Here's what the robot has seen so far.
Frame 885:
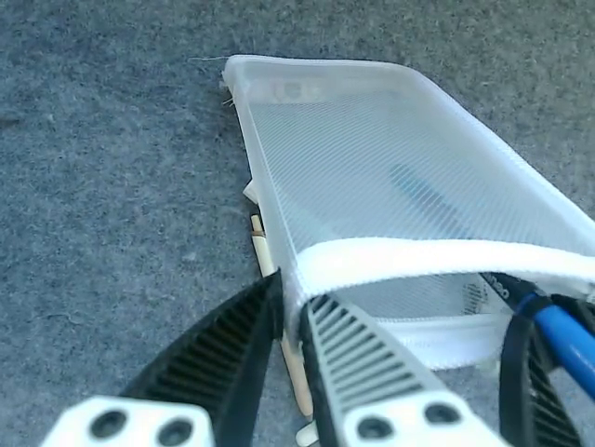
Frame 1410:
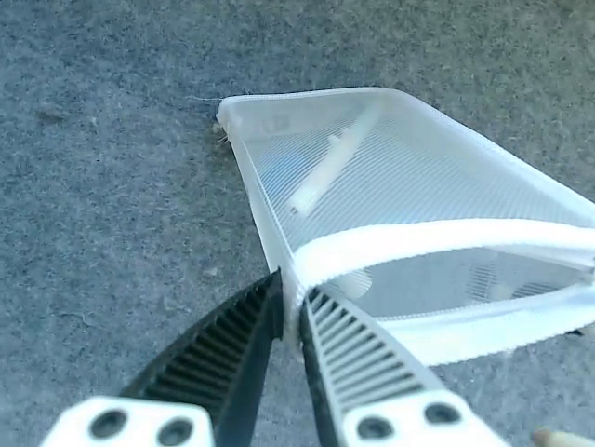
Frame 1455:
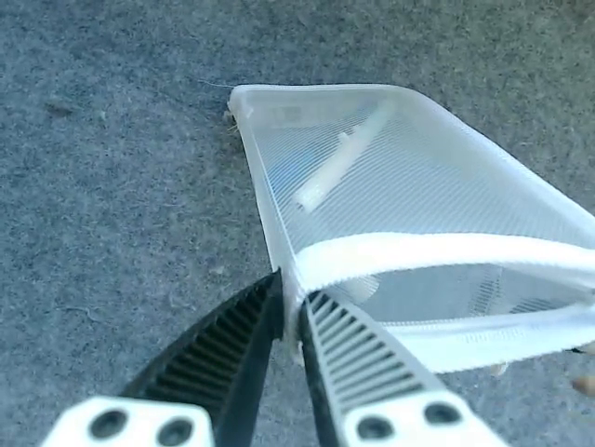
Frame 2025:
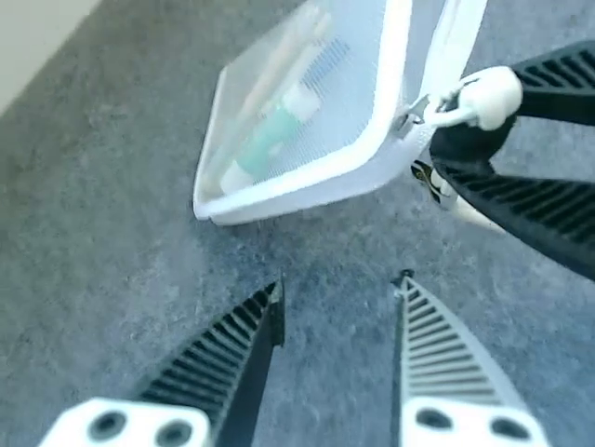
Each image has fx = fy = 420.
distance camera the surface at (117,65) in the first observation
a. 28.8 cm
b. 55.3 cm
a
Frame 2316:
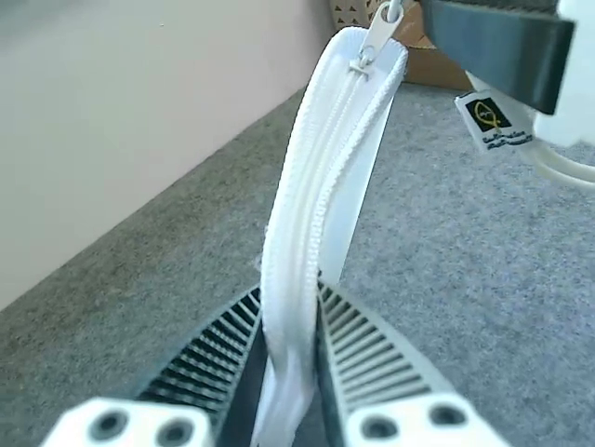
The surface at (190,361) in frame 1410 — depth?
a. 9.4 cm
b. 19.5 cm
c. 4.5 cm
a
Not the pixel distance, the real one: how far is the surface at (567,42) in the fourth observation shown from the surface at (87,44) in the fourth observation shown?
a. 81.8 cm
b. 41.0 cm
b
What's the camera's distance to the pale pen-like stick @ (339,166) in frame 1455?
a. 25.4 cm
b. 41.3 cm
a
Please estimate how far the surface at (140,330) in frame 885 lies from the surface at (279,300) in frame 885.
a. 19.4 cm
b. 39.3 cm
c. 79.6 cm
a
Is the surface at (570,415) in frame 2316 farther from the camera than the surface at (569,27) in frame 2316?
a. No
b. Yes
b
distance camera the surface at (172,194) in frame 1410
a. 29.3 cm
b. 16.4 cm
a
